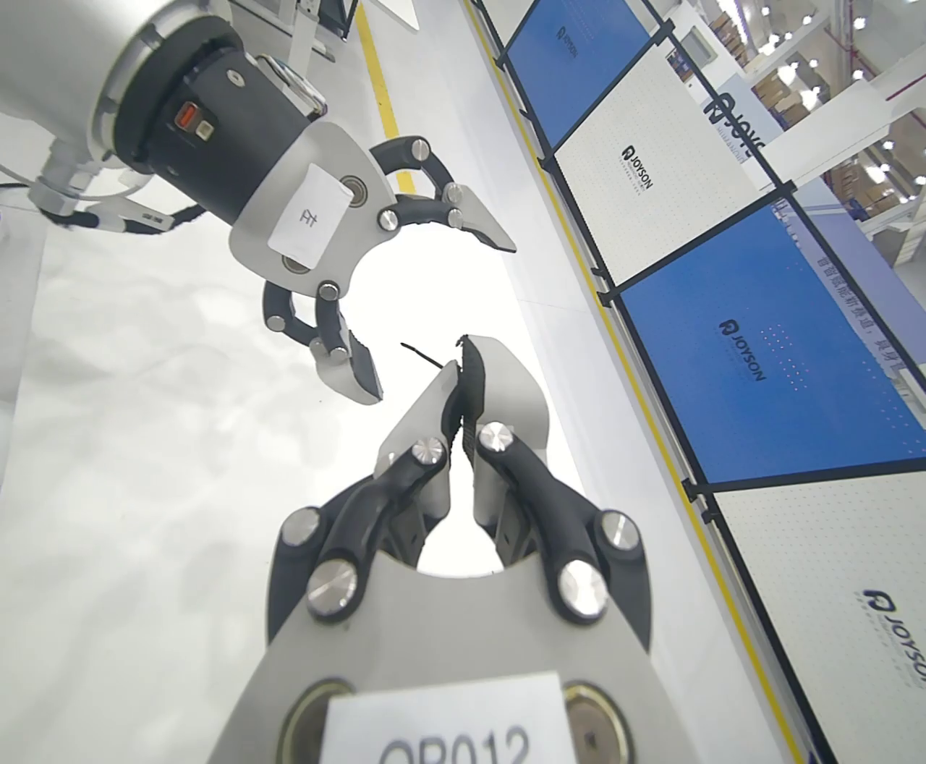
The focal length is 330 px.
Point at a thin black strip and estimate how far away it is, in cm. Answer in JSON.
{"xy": [663, 30], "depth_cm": 183.4}
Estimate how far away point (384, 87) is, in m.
1.657
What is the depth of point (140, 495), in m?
0.237
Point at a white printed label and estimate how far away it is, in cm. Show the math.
Pixel: (320, 202)
Edge pixels: (289, 257), (333, 176)
Size in pixels = sqrt((333 - 289)**2 + (257 - 176)**2) = 92 px
Real size ~ 4.0 cm
Distance from the camera = focal length * real size / size in pixels = 330 * 4.0 / 92 = 14.3 cm
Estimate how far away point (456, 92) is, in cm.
203.8
